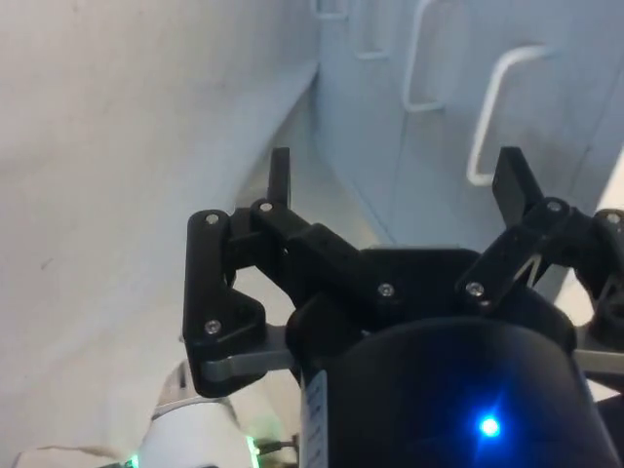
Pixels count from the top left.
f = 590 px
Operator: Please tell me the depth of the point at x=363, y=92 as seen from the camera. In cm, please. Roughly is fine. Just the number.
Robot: 45
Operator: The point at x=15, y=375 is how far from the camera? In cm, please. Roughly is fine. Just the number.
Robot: 66
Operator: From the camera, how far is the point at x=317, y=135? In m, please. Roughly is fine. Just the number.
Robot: 0.58
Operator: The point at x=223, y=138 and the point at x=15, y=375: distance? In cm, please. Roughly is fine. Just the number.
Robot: 36
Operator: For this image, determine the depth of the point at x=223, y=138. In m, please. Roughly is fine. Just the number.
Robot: 0.55
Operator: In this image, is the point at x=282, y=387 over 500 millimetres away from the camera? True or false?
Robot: true
